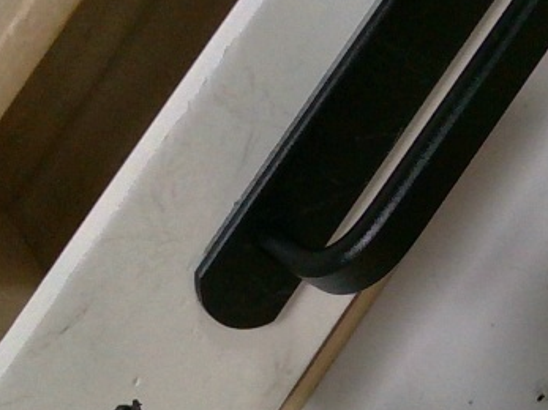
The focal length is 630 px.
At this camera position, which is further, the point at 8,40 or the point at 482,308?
the point at 482,308

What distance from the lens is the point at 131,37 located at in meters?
0.336

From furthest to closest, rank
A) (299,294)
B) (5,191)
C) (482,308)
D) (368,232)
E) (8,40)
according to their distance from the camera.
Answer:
(5,191), (482,308), (8,40), (299,294), (368,232)

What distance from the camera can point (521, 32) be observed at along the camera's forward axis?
13.2cm

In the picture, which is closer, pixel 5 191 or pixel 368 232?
pixel 368 232

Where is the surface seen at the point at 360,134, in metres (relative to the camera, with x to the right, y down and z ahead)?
(0.021, -0.017, 0.155)

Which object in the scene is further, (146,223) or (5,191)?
(5,191)

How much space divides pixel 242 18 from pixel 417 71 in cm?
4.6

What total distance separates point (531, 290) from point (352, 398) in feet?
0.326

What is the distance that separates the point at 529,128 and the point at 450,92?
0.195 meters

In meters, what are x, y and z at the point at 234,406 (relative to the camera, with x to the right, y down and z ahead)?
(-0.011, 0.055, 0.170)

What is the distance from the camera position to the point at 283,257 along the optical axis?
0.467 ft

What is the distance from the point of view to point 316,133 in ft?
0.489

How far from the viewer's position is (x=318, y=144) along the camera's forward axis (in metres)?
0.150

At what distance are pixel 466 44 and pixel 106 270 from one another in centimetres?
10.3

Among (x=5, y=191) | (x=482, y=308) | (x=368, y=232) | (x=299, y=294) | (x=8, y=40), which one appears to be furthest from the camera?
(x=5, y=191)

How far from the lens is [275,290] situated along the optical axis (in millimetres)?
159

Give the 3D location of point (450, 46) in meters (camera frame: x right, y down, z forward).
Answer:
(0.044, -0.040, 0.158)

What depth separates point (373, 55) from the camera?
149 millimetres

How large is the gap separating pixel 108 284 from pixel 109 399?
0.030m

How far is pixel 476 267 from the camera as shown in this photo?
28.8 cm

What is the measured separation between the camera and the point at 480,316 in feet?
0.901

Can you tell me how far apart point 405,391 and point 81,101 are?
21.7 centimetres
